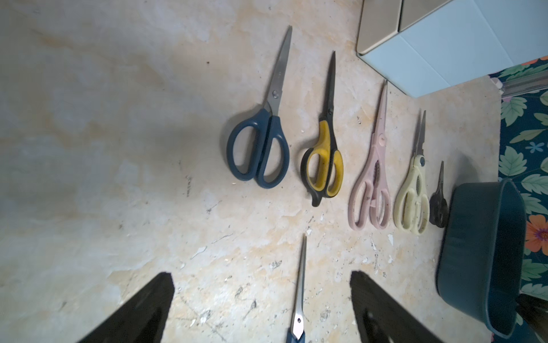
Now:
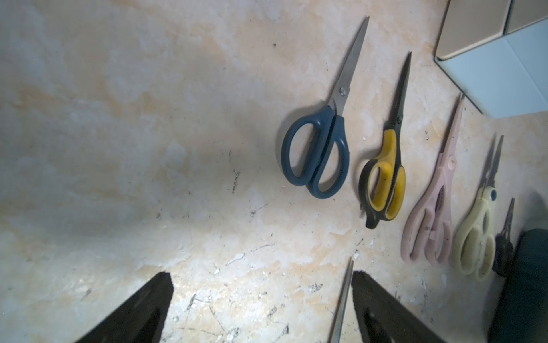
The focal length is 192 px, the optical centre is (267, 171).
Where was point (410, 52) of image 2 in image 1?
[334, 51]
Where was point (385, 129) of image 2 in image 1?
[320, 120]
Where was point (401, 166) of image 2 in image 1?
[336, 150]
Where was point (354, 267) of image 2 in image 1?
[307, 242]
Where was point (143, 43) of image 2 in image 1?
[83, 78]
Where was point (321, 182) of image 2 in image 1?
[267, 174]
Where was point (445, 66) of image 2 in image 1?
[365, 59]
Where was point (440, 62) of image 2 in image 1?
[361, 56]
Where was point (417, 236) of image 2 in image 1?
[362, 206]
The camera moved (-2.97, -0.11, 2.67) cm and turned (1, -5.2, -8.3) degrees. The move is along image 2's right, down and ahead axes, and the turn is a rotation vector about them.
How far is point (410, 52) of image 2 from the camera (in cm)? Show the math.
In image 1: (334, 51)
Lens distortion: small, but non-square pixels can throw off triangulation
Depth by eye ≈ 20.8 cm
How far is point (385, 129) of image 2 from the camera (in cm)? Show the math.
In image 1: (320, 120)
Lens distortion: small
Corrected for the turn = (320, 120) rotated by (-1, 5.2, 8.3) degrees = (346, 132)
Parallax in x = 346 − 385 = -39 px
Pixels from centre = 346 − 267 = 79 px
Depth = (focal length × move right − pixels from centre × move ahead) ÷ parallax = (192 × (-2.97) − 79 × 2.67) ÷ (-39) = (-570.24 − 210.93) ÷ (-39) = -781.17 ÷ (-39) = 20.0 cm
